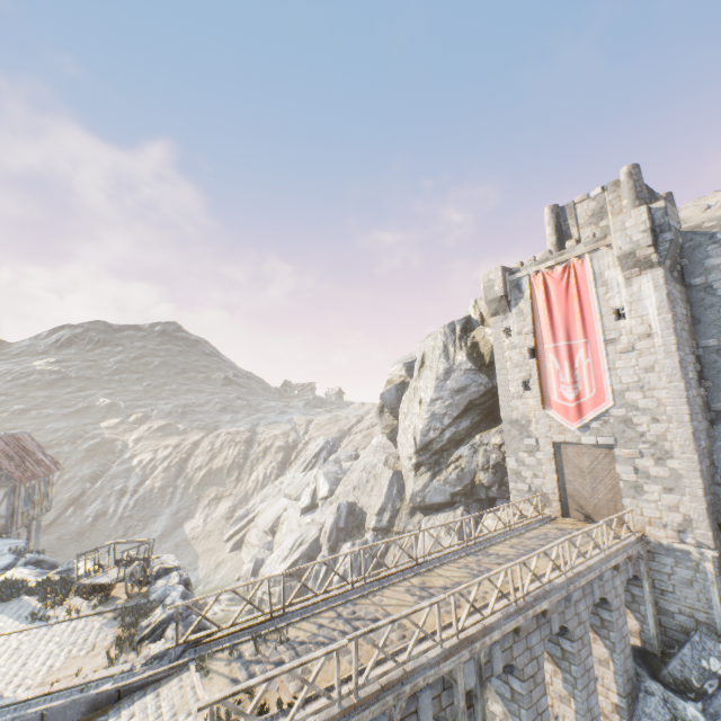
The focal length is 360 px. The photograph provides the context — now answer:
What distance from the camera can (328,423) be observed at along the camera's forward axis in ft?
236

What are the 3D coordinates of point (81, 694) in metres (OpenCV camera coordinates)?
(-6.52, 7.81, 8.43)

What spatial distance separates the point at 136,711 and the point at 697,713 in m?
17.6

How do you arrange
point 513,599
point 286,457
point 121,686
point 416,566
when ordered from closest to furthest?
point 121,686 < point 513,599 < point 416,566 < point 286,457

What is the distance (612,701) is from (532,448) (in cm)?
1058

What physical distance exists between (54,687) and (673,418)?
22494 millimetres

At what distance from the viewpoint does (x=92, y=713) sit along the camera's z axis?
828 centimetres

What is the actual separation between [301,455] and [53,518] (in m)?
30.9

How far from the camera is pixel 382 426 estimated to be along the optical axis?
39750 mm

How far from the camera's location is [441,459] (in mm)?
26703

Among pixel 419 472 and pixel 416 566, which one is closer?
pixel 416 566

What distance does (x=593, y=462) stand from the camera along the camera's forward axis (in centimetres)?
1827

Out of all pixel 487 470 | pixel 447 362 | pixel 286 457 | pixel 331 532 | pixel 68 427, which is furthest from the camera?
pixel 68 427

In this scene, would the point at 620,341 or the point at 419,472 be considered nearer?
the point at 620,341

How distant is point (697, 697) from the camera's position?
1286cm

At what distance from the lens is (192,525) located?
44938 mm

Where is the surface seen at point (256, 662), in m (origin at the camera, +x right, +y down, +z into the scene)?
(-2.62, 7.61, 9.07)

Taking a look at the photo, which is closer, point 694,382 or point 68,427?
point 694,382

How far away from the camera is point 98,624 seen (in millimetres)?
11414

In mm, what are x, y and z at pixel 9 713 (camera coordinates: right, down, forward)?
(-7746, 7795, 7957)

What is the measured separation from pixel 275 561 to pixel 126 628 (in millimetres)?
23088

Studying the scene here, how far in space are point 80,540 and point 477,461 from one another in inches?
1769

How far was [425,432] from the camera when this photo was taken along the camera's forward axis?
1064 inches
